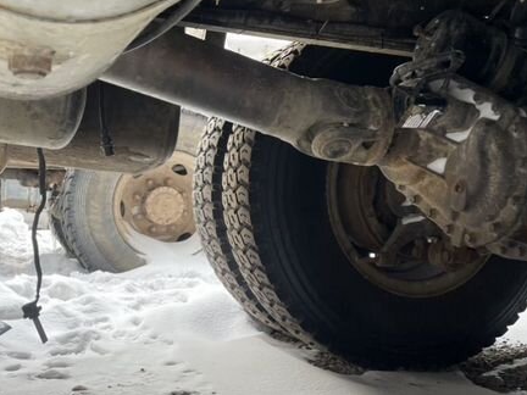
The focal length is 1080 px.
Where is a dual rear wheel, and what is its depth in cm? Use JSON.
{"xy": [340, 248], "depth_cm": 315.2}
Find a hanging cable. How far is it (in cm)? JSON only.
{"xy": [34, 305], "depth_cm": 265.2}
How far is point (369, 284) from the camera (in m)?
3.180
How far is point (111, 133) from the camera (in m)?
2.604
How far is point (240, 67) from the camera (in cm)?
244.2
